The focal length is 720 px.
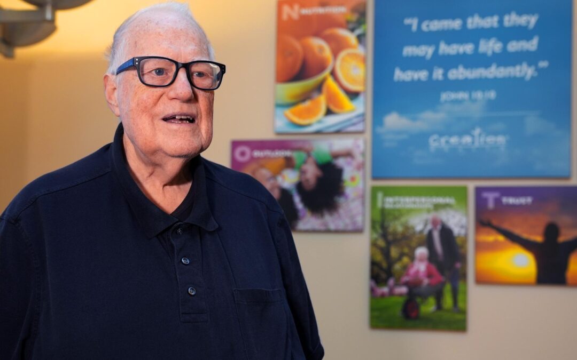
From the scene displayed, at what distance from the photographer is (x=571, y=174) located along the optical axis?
205cm

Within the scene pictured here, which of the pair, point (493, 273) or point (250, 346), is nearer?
point (250, 346)

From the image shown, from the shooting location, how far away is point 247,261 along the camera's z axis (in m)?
1.05

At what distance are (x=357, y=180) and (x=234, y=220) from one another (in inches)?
45.3

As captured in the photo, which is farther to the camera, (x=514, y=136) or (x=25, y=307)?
(x=514, y=136)

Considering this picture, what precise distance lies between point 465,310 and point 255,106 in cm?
91

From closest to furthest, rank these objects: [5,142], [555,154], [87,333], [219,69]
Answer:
1. [87,333]
2. [219,69]
3. [555,154]
4. [5,142]

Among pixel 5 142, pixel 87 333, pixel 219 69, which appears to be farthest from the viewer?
pixel 5 142

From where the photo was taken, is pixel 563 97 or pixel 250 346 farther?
pixel 563 97

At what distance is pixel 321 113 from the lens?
7.40 ft

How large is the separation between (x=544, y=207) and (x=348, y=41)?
0.77 m

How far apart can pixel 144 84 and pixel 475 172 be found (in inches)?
53.7

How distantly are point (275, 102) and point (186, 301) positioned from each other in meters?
1.41

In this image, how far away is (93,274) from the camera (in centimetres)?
93

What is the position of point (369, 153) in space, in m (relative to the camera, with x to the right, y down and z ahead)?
(0.25, -0.08, 2.21)

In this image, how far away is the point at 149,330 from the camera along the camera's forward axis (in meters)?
0.93

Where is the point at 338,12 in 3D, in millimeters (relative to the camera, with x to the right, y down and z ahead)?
(156, -527, 2258)

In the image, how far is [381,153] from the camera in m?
2.19

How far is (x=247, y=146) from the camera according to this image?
2326 millimetres

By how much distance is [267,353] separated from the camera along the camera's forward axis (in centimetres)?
100

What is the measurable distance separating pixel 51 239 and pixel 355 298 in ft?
4.53

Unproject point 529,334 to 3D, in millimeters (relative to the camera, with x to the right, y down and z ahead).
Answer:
(679, 435, 2031)

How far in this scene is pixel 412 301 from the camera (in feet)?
7.01
